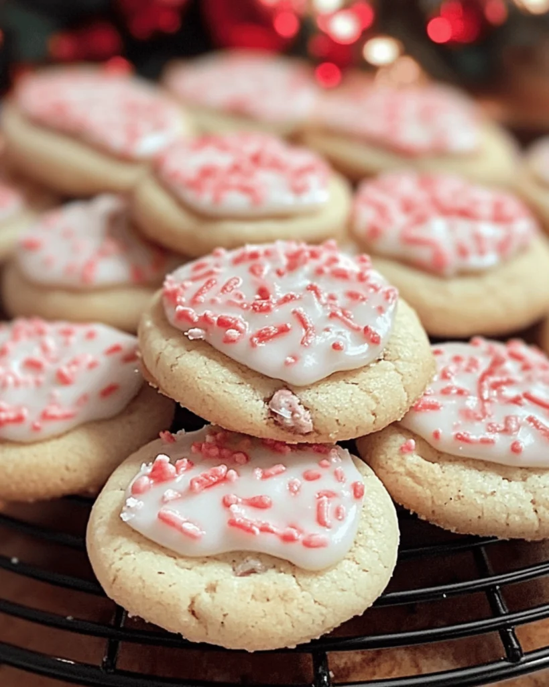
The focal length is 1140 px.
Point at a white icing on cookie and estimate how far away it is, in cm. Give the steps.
Position in the image: (249, 498)
Opposite edges: (127, 490), (362, 505)
Apparent span = sqrt((362 - 127)**2 + (505 - 490)**2) = 235 px
True span ~ 4.9 cm
Depth = focal length * true span / apparent span = 1140 * 4.9 / 235 = 23.8 cm
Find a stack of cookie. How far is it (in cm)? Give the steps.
Position in the image: (266, 450)
Opposite edges: (208, 639), (324, 244)
Apparent span = sqrt((324 - 208)**2 + (639 - 244)**2) = 412 px
True span ~ 8.7 cm
Depth = focal length * true span / apparent span = 1140 * 8.7 / 412 = 24.1 cm
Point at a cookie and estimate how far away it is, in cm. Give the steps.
Position in the image: (243, 539)
Opposite edges: (90, 531), (397, 545)
Apparent span = sqrt((397 - 90)**2 + (545 - 531)**2) = 307 px
True span ~ 6.3 cm
Depth = focal length * true span / apparent span = 1140 * 6.3 / 307 = 23.4 cm
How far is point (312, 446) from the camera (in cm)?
24.8
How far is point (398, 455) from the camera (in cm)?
25.5
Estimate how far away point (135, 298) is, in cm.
31.9
